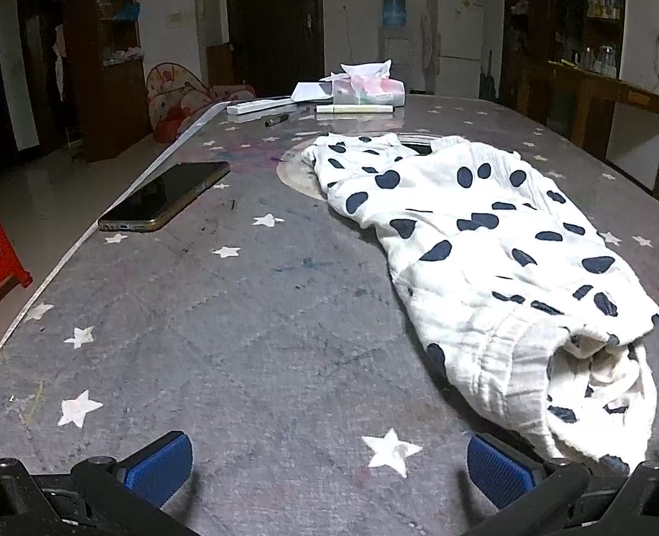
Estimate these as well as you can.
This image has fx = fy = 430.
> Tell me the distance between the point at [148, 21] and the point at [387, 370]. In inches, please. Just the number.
175.0
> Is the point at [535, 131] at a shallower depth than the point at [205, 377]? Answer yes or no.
No
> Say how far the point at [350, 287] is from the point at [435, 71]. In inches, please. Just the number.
181.9
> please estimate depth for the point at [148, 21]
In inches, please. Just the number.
134.5
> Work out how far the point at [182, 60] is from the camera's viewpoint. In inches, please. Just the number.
144.3
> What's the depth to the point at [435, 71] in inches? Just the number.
165.5
